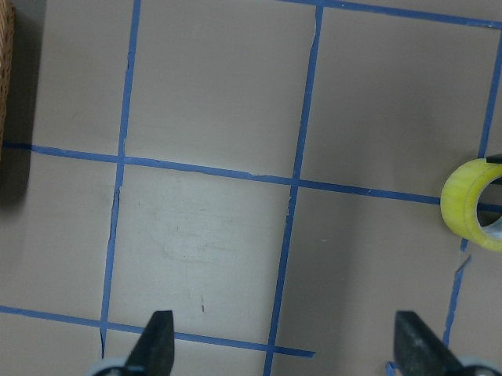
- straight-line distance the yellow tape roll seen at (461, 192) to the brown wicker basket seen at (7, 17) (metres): 0.608
